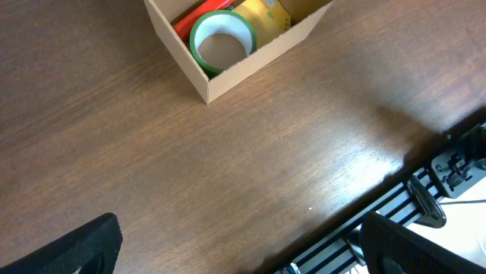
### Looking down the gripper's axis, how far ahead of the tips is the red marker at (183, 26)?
30.4 centimeters

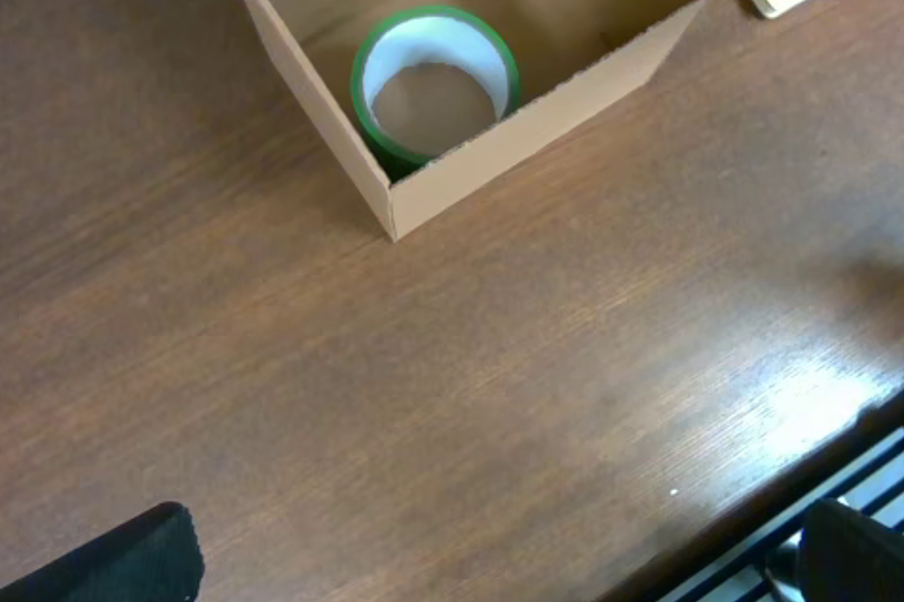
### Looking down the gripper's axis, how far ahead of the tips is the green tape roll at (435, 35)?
31.0 centimeters

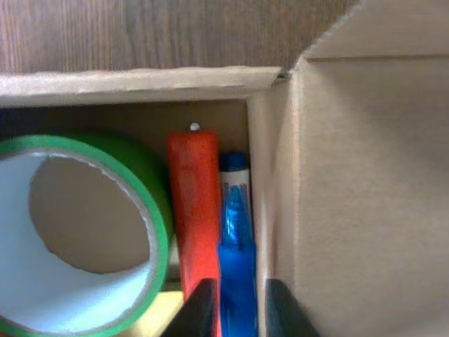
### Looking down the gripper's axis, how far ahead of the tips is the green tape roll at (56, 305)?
3.8 centimeters

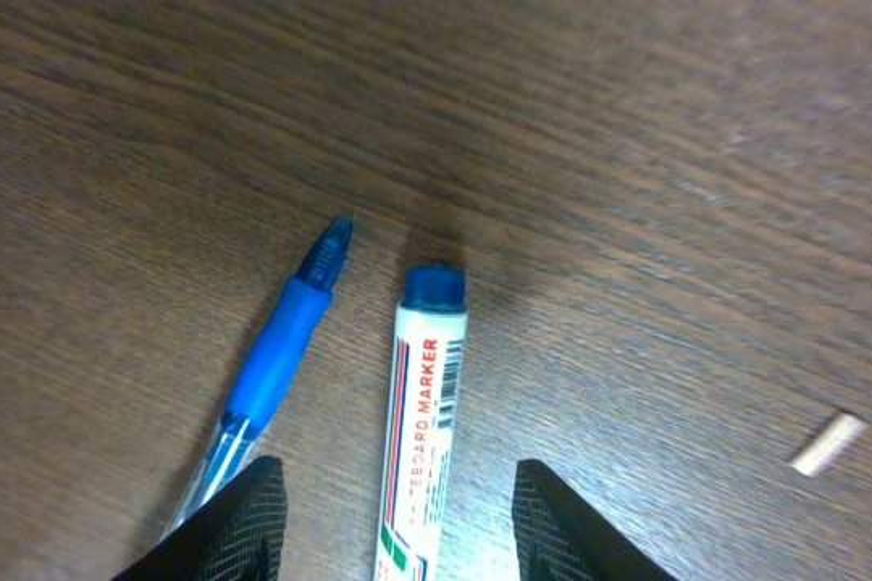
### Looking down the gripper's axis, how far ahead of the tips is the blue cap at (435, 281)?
3.1 centimeters

